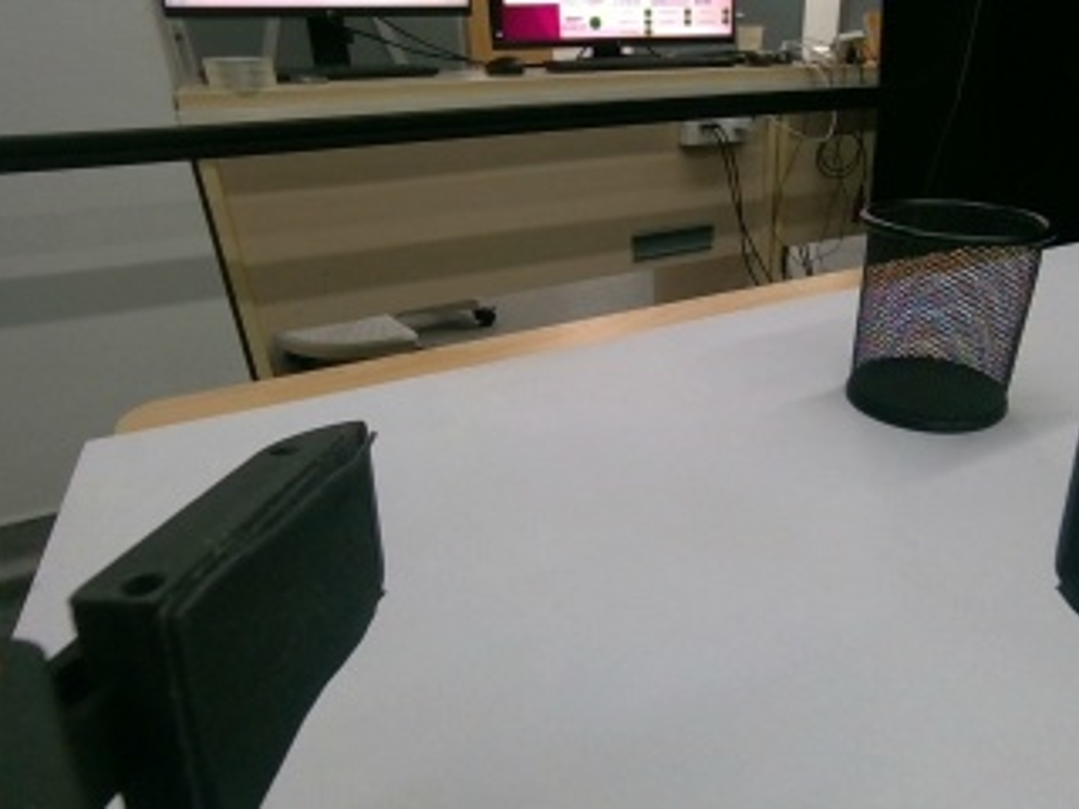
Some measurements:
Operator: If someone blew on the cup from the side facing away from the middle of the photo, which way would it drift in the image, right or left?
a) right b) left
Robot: b) left
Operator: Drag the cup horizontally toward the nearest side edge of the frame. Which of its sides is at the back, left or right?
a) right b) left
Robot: b) left
